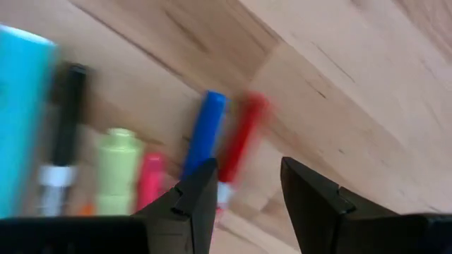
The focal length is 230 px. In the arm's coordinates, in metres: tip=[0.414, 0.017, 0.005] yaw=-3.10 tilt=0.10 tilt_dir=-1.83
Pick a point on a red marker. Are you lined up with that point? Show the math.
Red marker: at (151, 173)
Where the gripper would land: (247, 155)
Offset right in the image ≈ -0.049 m
Offset up in the image ≈ -0.007 m
Image right, in the arm's axes = (cos(yaw), sin(yaw)) = (cos(-3.10), sin(-3.10)) = (-0.999, -0.042)
Image up, in the arm's axes = (-sin(yaw), cos(yaw)) = (0.042, -0.999)
Move = offset right × image right + offset up × image up = -0.049 × (-0.999, -0.042) + (-0.007) × (0.042, -0.999) = (0.049, 0.009) m
Goal = tip + move = (0.414, 0.017) + (0.049, 0.009) = (0.463, 0.026) m
Distance to move = √(0.049² + 0.009²) = 0.050 m
Lined up (within 0.02 m)? 0.050 ≥ 0.02, so no
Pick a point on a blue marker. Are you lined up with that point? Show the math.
Blue marker: at (206, 130)
Where the gripper would land: (247, 155)
Offset right in the image ≈ -0.020 m
Offset up in the image ≈ 0.016 m
Image right, in the arm's axes = (cos(yaw), sin(yaw)) = (cos(-3.10), sin(-3.10)) = (-0.999, -0.042)
Image up, in the arm's axes = (-sin(yaw), cos(yaw)) = (0.042, -0.999)
Move = offset right × image right + offset up × image up = -0.020 × (-0.999, -0.042) + 0.016 × (0.042, -0.999) = (0.021, -0.015) m
Goal = tip + move = (0.414, 0.017) + (0.021, -0.015) = (0.435, 0.002) m
Distance to move = √(0.021² + (-0.015)²) = 0.026 m
Lined up (within 0.02 m)? 0.026 ≥ 0.02, so no
